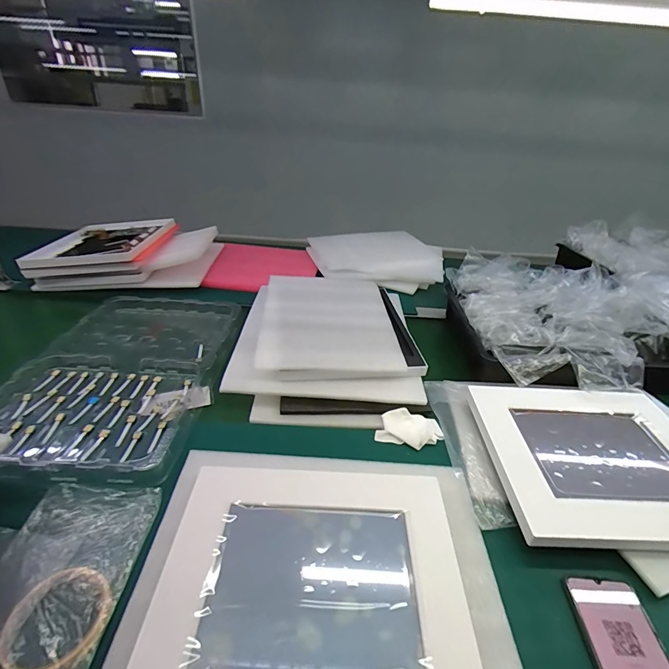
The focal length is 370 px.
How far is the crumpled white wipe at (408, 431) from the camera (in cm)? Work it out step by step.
Endpoints: (382, 422), (443, 435)
True size ≈ 9.7 cm
Size in pixels = √((443 − 382)² + (435 − 422)²) = 62 px
Depth = focal length × true size ÷ size in pixels = 370 × 9.7 ÷ 62 = 57.9 cm
